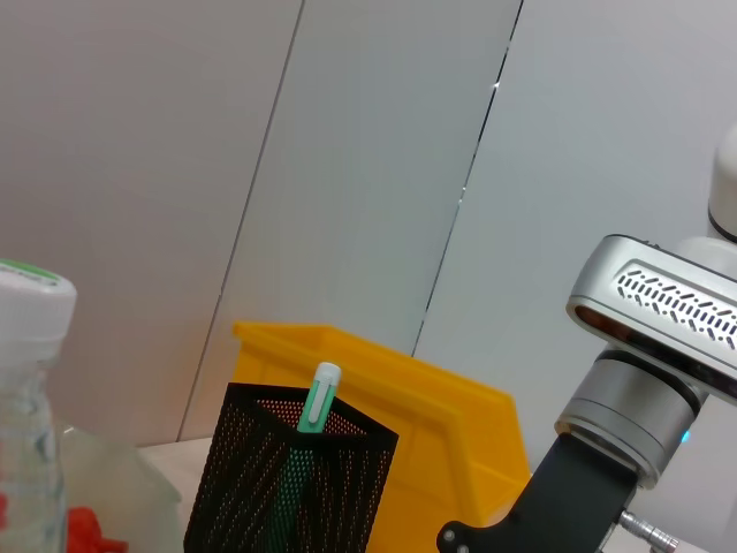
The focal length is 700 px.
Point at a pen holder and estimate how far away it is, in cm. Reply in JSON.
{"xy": [287, 484], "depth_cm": 34.7}
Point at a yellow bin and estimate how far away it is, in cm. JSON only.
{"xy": [461, 426], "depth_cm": 44.1}
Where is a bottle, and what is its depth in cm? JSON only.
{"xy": [29, 403], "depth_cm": 16.4}
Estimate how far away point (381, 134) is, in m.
0.723
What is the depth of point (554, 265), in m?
0.870
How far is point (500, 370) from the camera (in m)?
0.893
